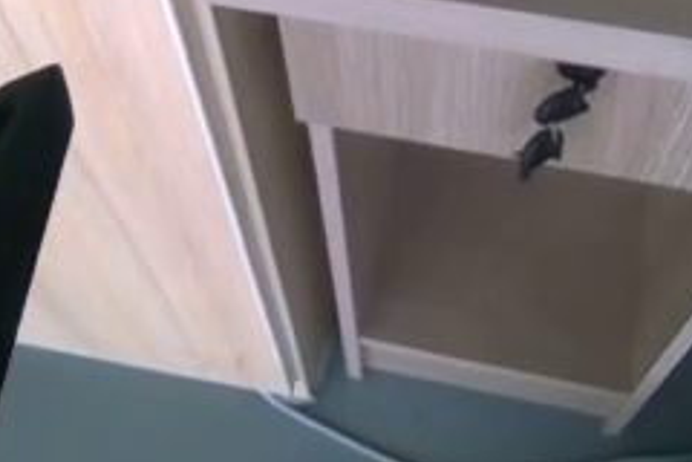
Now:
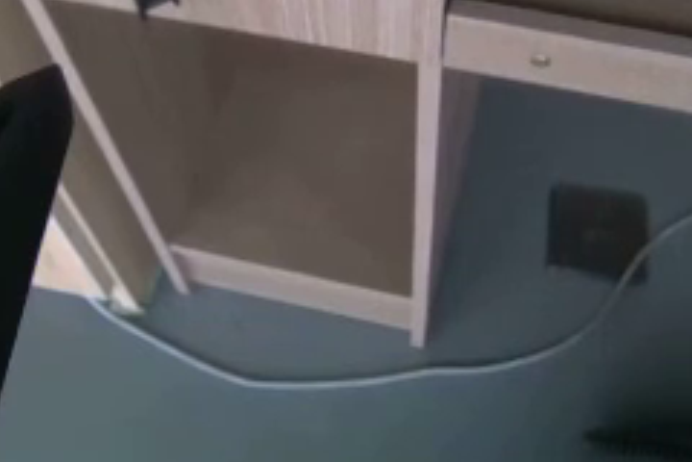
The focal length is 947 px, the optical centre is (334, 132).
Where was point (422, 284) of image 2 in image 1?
[652, 385]
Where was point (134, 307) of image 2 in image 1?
[306, 396]
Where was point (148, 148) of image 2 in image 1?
[362, 248]
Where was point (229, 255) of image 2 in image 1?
[424, 349]
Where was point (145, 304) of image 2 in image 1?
[315, 392]
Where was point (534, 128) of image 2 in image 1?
out of view
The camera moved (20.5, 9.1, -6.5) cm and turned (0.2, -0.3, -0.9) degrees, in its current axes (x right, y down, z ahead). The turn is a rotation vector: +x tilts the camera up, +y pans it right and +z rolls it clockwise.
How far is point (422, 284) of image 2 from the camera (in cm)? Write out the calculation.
Match in image 1: (652, 385)
Lens distortion: small
Without the rotation = (652, 385) rotated by (-0.2, 0.3, 0.9) degrees = (654, 394)
Shift in x = 654 − 422 = 232 px
Pixels from centre = 654 − 334 = 320 px
Depth = (focal length × move right − pixels from centre × move ahead) / shift = (947 × 20.5 − 320 × (-6.5)) / 232 = (19413.5 − (-2080)) / 232 = 21493.5 / 232 = 92.6 cm
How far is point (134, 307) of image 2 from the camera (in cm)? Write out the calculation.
Match in image 1: (306, 396)
Lens distortion: small
Without the rotation = (306, 396) rotated by (-0.2, 0.3, 0.9) degrees = (307, 399)
Shift in x = 307 − 134 = 173 px
Pixels from centre = 307 − 334 = -27 px
Depth = (focal length × move right − pixels from centre × move ahead) / shift = (947 × 20.5 − (-27) × (-6.5)) / 173 = (19413.5 − 175.5) / 173 = 19238 / 173 = 111.2 cm
